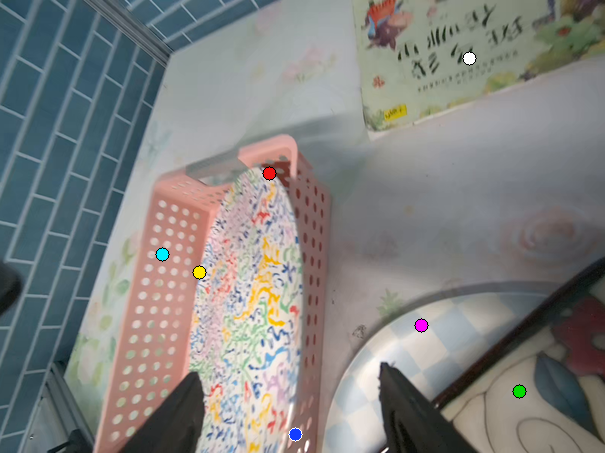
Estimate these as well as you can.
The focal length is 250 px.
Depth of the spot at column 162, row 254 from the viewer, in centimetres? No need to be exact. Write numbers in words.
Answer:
thirty-one centimetres
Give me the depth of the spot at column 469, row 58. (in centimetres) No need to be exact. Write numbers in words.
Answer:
twenty-three centimetres
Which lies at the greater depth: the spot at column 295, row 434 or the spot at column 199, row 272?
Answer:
the spot at column 199, row 272
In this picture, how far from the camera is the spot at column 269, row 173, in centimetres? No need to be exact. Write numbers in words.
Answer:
twenty-one centimetres
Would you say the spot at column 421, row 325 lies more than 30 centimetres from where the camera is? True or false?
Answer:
false
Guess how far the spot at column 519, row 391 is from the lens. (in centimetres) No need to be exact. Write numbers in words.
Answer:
sixteen centimetres
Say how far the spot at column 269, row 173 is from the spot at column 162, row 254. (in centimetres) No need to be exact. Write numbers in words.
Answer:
twenty centimetres
